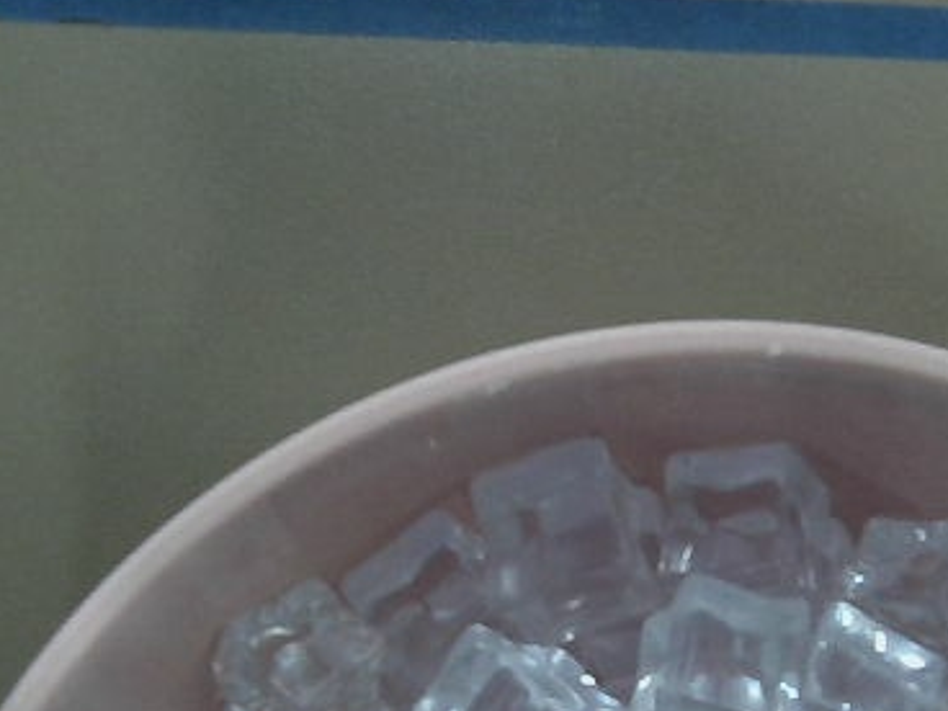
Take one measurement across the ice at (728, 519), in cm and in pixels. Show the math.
Physical span ≈ 2.7 cm
Opposite edges: (669, 517), (839, 523)
Span in the image = sqrt((839 - 669)^2 + (523 - 517)^2) = 170 px
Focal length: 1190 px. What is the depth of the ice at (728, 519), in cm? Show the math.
Depth = focal length * physical span / span in the image = 1190 * 2.7 / 170 = 18.9 cm
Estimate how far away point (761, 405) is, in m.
0.161
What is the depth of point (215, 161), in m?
0.222
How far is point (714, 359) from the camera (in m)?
0.138
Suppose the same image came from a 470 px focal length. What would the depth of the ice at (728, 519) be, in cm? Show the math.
Depth = focal length * physical span / span in the image = 470 * 2.7 / 170 = 7.5 cm
